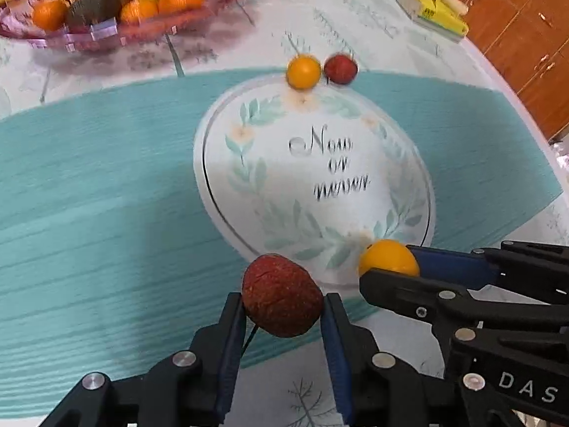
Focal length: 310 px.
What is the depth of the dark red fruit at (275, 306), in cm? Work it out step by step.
Actual size ≈ 2.9 cm
Edge pixels: (264, 330), (297, 264)
Apparent size = sqrt((297 - 264)^2 + (330 - 264)^2) = 74 px
Distance = focal length * actual size / apparent size = 310 * 2.9 / 74 = 12.1 cm
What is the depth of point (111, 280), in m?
0.154
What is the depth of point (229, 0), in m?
0.183
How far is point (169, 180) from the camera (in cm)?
18.9
